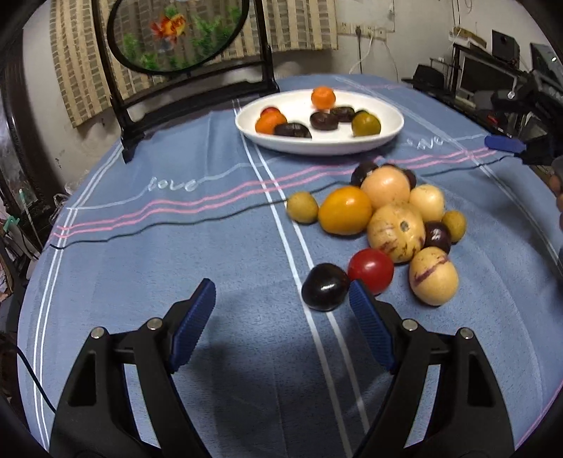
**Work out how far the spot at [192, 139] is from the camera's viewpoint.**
From where the picture was taken, the spot at [192, 139] is about 333 mm away.

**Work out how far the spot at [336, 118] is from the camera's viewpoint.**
From where the picture was taken, the spot at [336, 118] is about 283 mm away.

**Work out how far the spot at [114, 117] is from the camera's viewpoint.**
From where the picture was taken, the spot at [114, 117] is about 803 mm away.

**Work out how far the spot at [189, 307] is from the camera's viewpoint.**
From where the picture was taken, the spot at [189, 307] is about 84 mm away.

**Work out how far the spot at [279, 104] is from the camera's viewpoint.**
From where the picture was taken, the spot at [279, 104] is about 363 mm away.

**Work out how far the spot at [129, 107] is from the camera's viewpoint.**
From where the picture was taken, the spot at [129, 107] is about 331 mm away.

